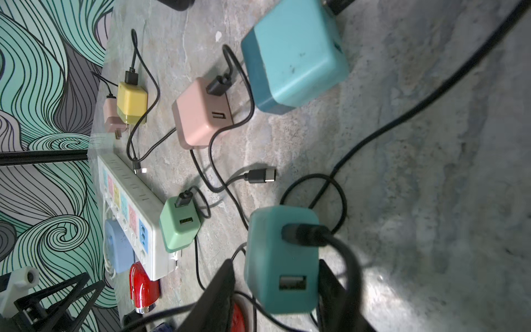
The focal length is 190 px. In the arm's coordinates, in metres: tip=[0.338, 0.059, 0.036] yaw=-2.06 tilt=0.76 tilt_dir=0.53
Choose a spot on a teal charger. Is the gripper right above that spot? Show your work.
Teal charger: pixel (292, 299)
Where the gripper would land: (270, 270)
Offset right in the image ≈ 0.020 m
Offset up in the image ≈ 0.004 m
Image right, in the arm's axes = (cos(yaw), sin(yaw)) = (cos(-2.06), sin(-2.06)) = (-0.470, -0.883)
Image up, in the arm's axes = (-sin(yaw), cos(yaw)) = (0.883, -0.470)
Move = offset right × image right + offset up × image up = 0.020 × (-0.470, -0.883) + 0.004 × (0.883, -0.470) = (-0.006, -0.020) m
Goal = tip + move = (0.338, 0.059) + (-0.006, -0.020) = (0.332, 0.039) m
Length of the move = √((-0.006)² + (-0.020)²) = 0.021 m
Lined up (within 0.02 m)? 0.021 ≥ 0.02, so no
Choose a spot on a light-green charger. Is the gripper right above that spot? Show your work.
Light-green charger: pixel (179, 218)
Where the gripper would land: (270, 270)
Offset right in the image ≈ -0.126 m
Offset up in the image ≈ -0.008 m (measured in the arm's xy plane; from this camera angle, the point appears above the landing spot)
Image right, in the arm's axes = (cos(yaw), sin(yaw)) = (cos(-2.06), sin(-2.06)) = (-0.470, -0.883)
Image up, in the arm's axes = (-sin(yaw), cos(yaw)) = (0.883, -0.470)
Move = offset right × image right + offset up × image up = -0.126 × (-0.470, -0.883) + (-0.008) × (0.883, -0.470) = (0.052, 0.115) m
Goal = tip + move = (0.338, 0.059) + (0.052, 0.115) = (0.390, 0.174) m
Length of the move = √(0.052² + 0.115²) = 0.126 m
Lined up (within 0.02 m)? 0.126 ≥ 0.02, so no
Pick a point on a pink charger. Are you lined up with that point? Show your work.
Pink charger: pixel (202, 111)
Where the gripper would land: (270, 270)
Offset right in the image ≈ -0.071 m
Offset up in the image ≈ 0.082 m
Image right, in the arm's axes = (cos(yaw), sin(yaw)) = (cos(-2.06), sin(-2.06)) = (-0.470, -0.883)
Image up, in the arm's axes = (-sin(yaw), cos(yaw)) = (0.883, -0.470)
Move = offset right × image right + offset up × image up = -0.071 × (-0.470, -0.883) + 0.082 × (0.883, -0.470) = (0.106, 0.024) m
Goal = tip + move = (0.338, 0.059) + (0.106, 0.024) = (0.444, 0.083) m
Length of the move = √(0.106² + 0.024²) = 0.109 m
Lined up (within 0.02 m)? 0.109 ≥ 0.02, so no
